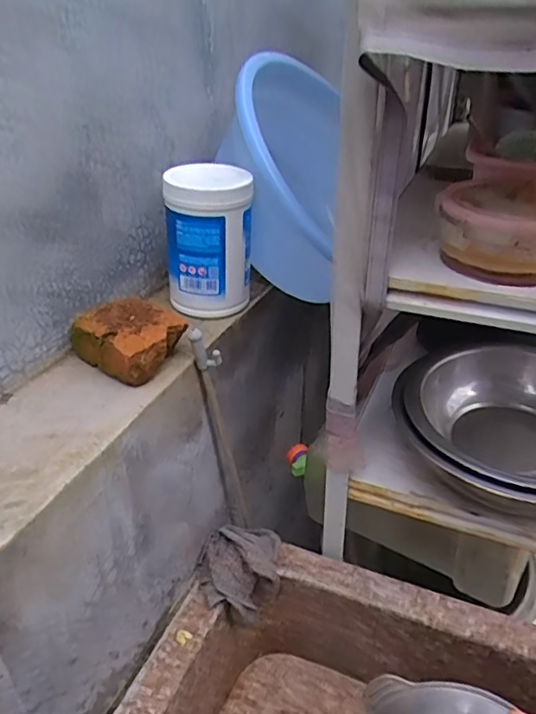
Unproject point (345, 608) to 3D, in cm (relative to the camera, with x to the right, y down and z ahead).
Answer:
(9.7, 31.5, 71.6)

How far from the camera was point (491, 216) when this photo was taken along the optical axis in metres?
0.510

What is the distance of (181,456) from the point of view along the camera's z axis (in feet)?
2.105

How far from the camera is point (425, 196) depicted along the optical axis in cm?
80.6

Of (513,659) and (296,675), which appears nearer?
(513,659)

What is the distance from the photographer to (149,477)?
1.933ft

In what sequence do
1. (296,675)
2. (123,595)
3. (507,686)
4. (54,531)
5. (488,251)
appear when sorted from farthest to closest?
(296,675) → (507,686) → (123,595) → (488,251) → (54,531)

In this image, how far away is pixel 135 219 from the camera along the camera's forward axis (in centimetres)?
68.1

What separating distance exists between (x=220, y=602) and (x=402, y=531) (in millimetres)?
301

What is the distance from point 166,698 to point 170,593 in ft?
0.351

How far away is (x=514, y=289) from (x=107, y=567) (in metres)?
0.460

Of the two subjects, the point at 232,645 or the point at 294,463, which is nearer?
the point at 232,645

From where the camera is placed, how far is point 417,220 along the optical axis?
778mm

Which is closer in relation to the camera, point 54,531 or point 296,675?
point 54,531

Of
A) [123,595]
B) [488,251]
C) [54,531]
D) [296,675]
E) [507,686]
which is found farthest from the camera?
[296,675]

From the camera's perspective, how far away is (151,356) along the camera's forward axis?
56.4cm

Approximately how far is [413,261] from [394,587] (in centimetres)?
40.4

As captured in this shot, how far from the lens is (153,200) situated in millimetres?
705

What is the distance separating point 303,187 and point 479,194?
0.393 meters

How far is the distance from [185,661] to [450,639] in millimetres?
305

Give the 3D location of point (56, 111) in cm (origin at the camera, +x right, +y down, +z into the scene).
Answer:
(-20.1, -23.4, 54.4)

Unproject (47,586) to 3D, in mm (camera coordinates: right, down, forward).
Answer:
(-179, 187, 466)

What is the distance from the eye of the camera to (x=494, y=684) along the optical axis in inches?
26.57
